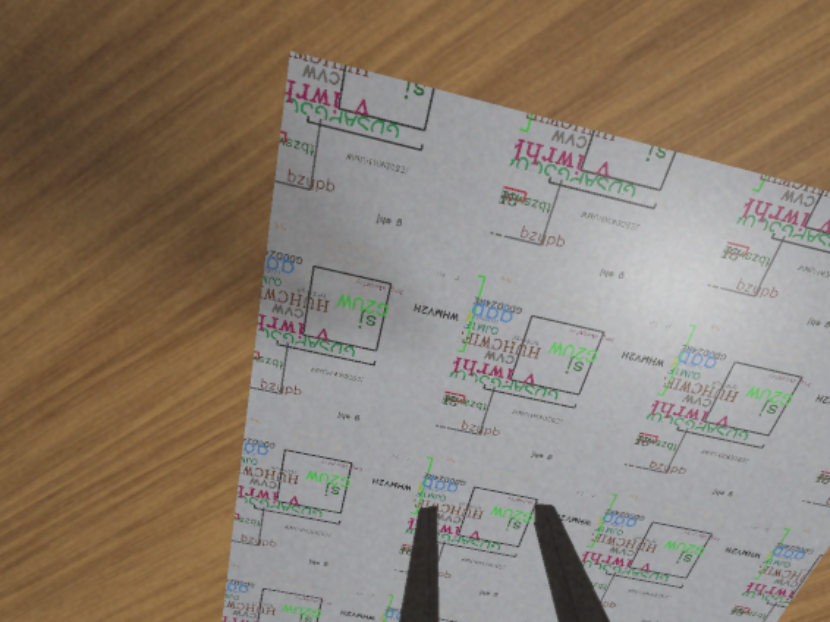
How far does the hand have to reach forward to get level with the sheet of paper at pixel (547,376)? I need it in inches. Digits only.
2.3
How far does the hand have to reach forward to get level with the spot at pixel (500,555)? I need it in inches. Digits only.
2.4
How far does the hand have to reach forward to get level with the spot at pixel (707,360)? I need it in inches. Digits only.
2.2
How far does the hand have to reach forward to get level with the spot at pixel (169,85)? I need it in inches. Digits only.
2.2
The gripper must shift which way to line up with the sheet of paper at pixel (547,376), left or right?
right
